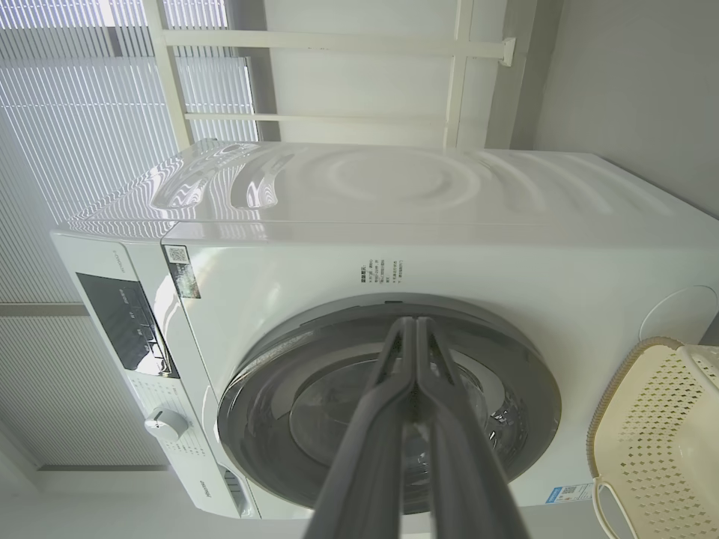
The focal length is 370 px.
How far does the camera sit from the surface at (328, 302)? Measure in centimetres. 44 cm.
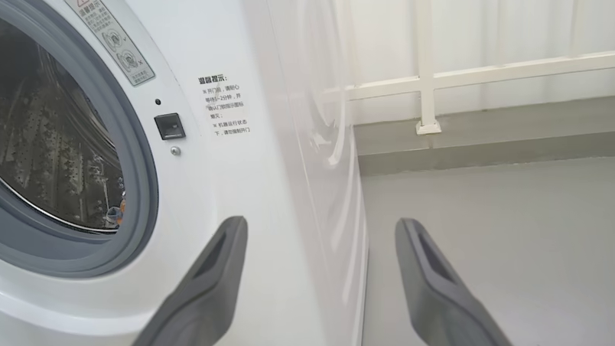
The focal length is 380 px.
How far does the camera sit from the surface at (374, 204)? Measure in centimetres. 103 cm.
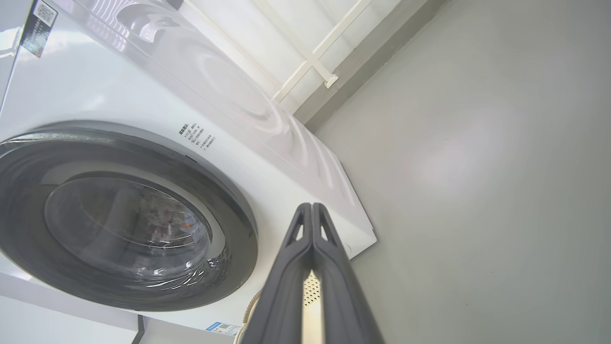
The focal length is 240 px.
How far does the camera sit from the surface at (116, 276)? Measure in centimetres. 54 cm.
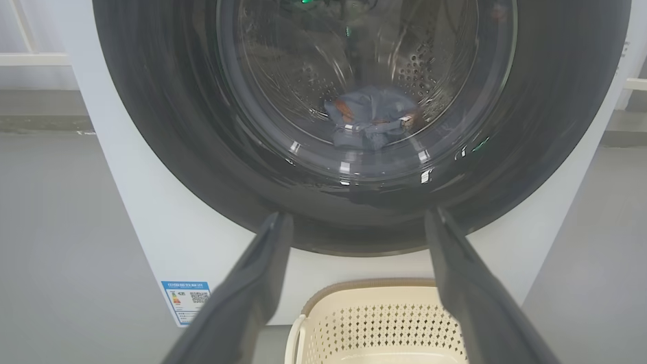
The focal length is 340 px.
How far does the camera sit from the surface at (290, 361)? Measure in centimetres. 39 cm.
